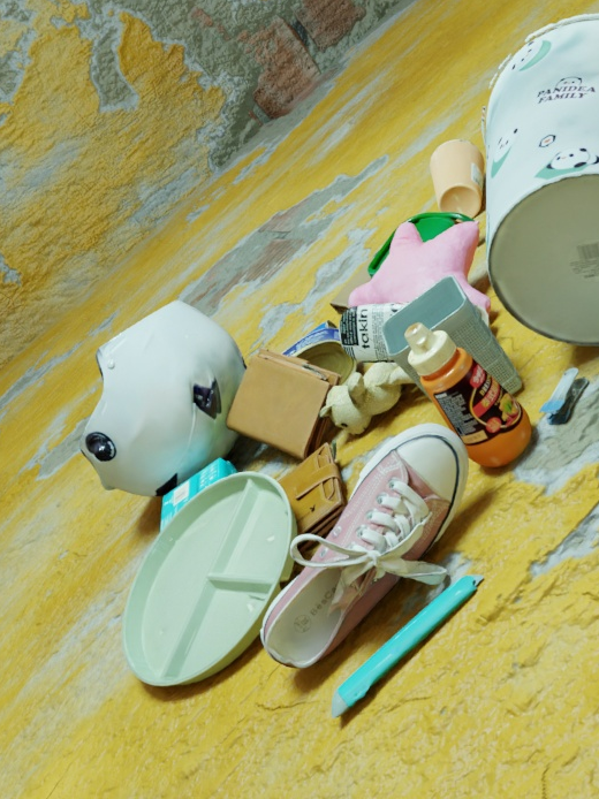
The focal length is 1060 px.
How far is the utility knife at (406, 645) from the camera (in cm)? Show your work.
Edges: (331, 710), (476, 575)
Real size across the view ≈ 15.4 cm
Size in pixels = √((476 - 331)² + (710 - 575)²) = 198 px
Depth = focal length × real size / size in pixels = 1060 × 15.4 / 198 = 82.4 cm
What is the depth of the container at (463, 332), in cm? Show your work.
Edges: (437, 282), (517, 393)
Real size across the view ≈ 13.3 cm
Size in pixels = √((517 - 437)² + (393 - 282)²) = 137 px
Depth = focal length × real size / size in pixels = 1060 × 13.3 / 137 = 102.9 cm
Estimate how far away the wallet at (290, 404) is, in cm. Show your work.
Edges: (234, 395), (321, 431)
Real size across the view ≈ 10.7 cm
Size in pixels = √((321 - 234)² + (431 - 395)²) = 94 px
Depth = focal length × real size / size in pixels = 1060 × 10.7 / 94 = 120.7 cm
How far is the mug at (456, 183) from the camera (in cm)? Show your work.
Edges: (457, 139), (457, 213)
Real size across the view ≈ 10.3 cm
Size in pixels = 213 - 139 = 74 px
Depth = focal length × real size / size in pixels = 1060 × 10.3 / 74 = 147.5 cm
